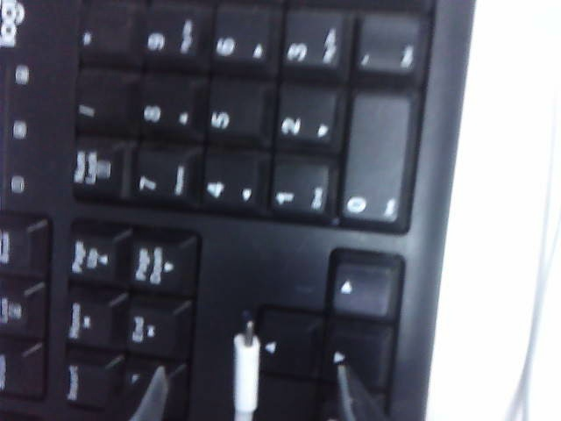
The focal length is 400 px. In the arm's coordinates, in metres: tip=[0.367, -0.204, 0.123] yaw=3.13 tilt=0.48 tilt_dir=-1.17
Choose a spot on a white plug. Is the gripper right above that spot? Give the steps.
White plug: at (246, 342)
Going straight down, the gripper lands at: (263, 349)
Error right in the image ≈ -0.004 m
Error up in the image ≈ 0.001 m
Image right, in the arm's axes = (cos(yaw), sin(yaw)) = (cos(3.13), sin(3.13)) = (-1.000, 0.012)
Image up, in the arm's axes = (-sin(yaw), cos(yaw)) = (-0.012, -1.000)
Move = error right × image right + error up × image up = -0.004 × (-1.000, 0.012) + 0.001 × (-0.012, -1.000) = (0.004, -0.001) m
New position = tip + move = (0.367, -0.204) + (0.004, -0.001) = (0.371, -0.205) m
Distance to move = √(0.004² + (-0.001)²) = 0.004 m
Lined up (within 0.02 m)? 0.004 < 0.02, so yes
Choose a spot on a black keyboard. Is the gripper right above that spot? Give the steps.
Black keyboard: at (221, 164)
Going straight down, the gripper lands at: (263, 349)
Error right in the image ≈ -0.012 m
Error up in the image ≈ 0.049 m
Image right, in the arm's axes = (cos(yaw), sin(yaw)) = (cos(3.13), sin(3.13)) = (-1.000, 0.012)
Image up, in the arm's axes = (-sin(yaw), cos(yaw)) = (-0.012, -1.000)
Move = error right × image right + error up × image up = -0.012 × (-1.000, 0.012) + 0.049 × (-0.012, -1.000) = (0.011, -0.049) m
New position = tip + move = (0.367, -0.204) + (0.011, -0.049) = (0.378, -0.253) m
Distance to move = √(0.011² + (-0.049)²) = 0.050 m
Lined up (within 0.02 m)? 0.050 ≥ 0.02, so no
